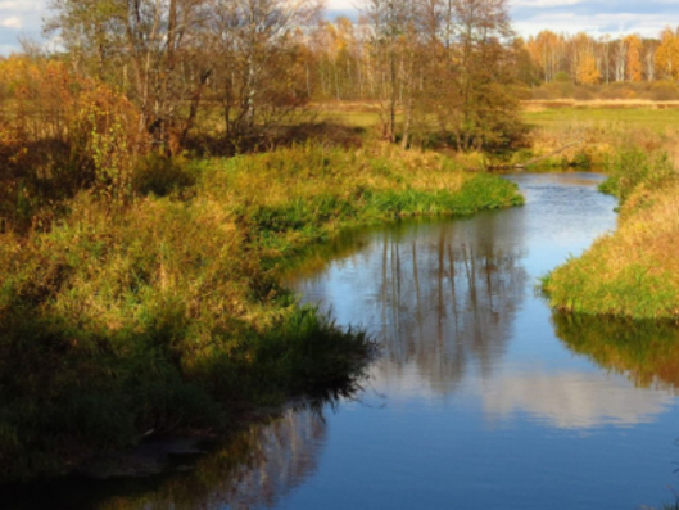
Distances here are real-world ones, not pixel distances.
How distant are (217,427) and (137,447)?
100 cm

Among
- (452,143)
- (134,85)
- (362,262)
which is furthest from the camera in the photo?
(452,143)

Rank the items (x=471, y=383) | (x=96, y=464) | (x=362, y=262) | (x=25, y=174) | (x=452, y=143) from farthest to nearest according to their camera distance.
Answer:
(x=452, y=143)
(x=362, y=262)
(x=25, y=174)
(x=471, y=383)
(x=96, y=464)

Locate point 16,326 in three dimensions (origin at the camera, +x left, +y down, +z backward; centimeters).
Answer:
(392, 86, -1273)

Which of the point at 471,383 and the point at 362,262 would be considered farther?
the point at 362,262

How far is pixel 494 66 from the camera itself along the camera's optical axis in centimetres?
4510

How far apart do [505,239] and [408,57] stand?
1869 cm

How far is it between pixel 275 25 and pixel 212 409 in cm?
2398

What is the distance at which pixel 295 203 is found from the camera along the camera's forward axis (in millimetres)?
28379

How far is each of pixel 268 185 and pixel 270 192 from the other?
501 mm

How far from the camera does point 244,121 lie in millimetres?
35053

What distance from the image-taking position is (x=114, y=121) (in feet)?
58.3

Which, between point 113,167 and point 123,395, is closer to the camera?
point 123,395

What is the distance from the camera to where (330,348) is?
15.2 meters

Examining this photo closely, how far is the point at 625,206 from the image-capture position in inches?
1086

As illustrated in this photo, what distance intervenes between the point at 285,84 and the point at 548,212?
399 inches

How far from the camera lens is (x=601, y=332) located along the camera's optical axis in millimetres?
17208

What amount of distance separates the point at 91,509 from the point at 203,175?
1795cm

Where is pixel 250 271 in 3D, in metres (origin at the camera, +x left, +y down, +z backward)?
(1.47, 0.27, -17.15)

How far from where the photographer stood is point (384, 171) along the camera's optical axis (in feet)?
118

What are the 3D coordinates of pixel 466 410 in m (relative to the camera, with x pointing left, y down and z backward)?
(-1.69, 2.05, -13.43)

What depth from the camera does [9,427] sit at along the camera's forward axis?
1105 cm
